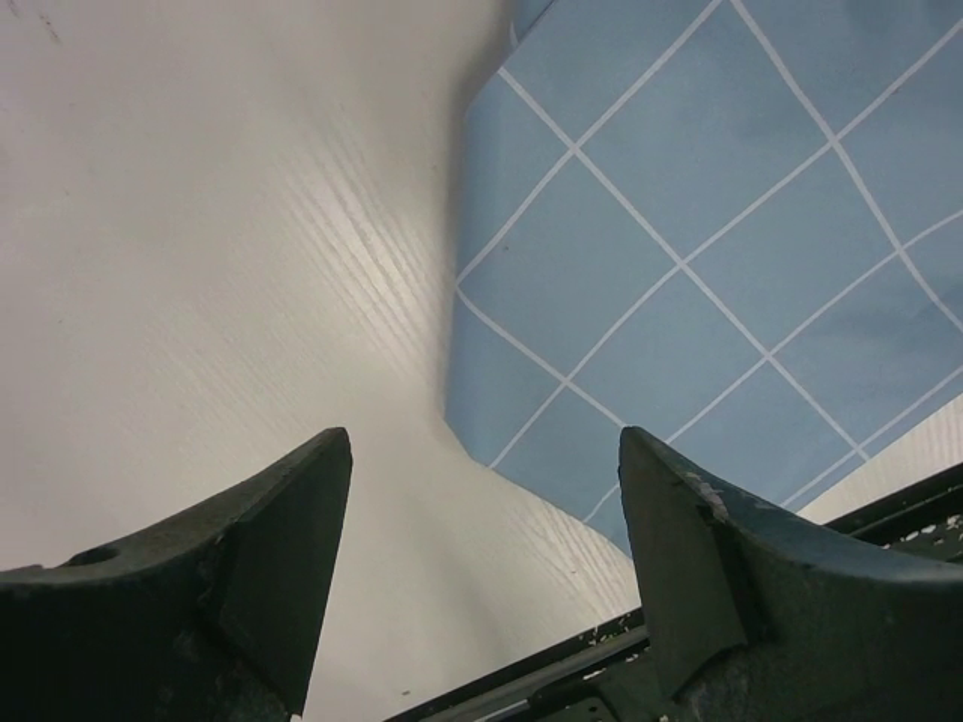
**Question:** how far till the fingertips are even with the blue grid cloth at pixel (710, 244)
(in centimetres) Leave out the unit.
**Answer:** 14.8

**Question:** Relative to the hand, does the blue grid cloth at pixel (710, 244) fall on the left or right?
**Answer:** right

